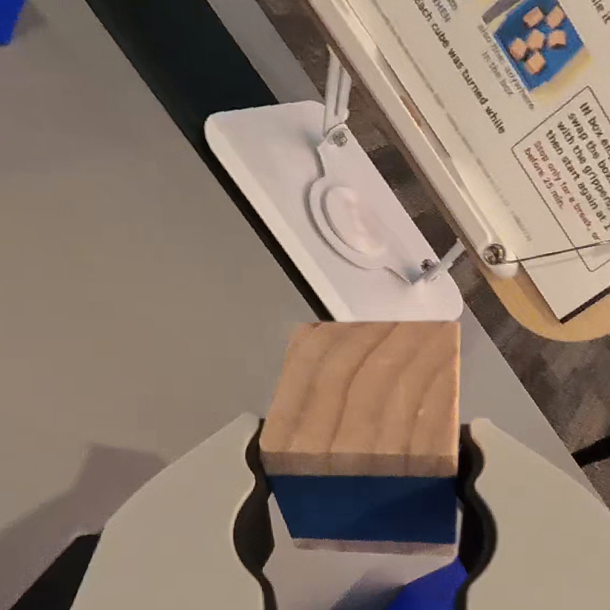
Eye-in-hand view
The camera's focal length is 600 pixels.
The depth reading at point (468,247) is 14 inches.
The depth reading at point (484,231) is 14 inches.
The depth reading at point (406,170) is 85 inches.
